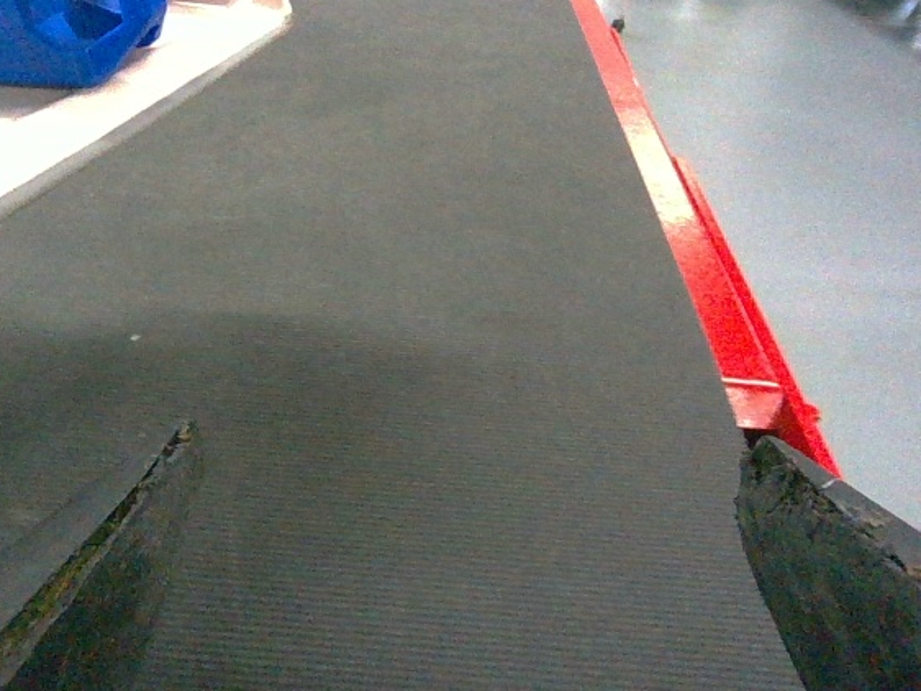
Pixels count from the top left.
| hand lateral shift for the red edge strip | right 0.161 meters |
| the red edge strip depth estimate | 0.312 meters |
